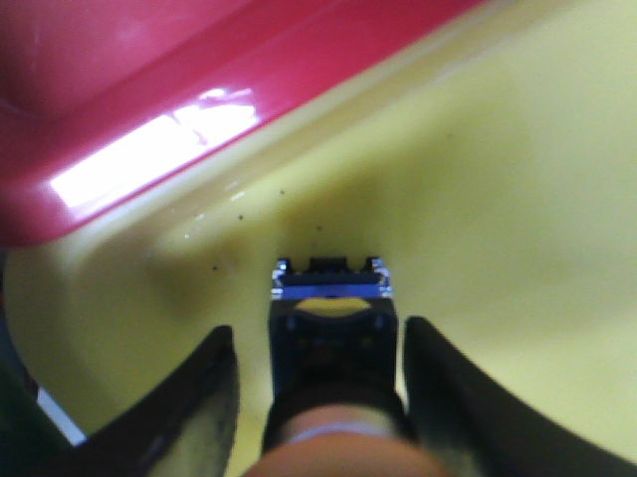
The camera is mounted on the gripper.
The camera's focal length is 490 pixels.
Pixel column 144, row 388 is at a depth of 129 mm.
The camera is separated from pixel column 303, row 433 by 80 mm.
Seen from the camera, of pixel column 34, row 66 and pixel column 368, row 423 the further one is pixel column 34, row 66.
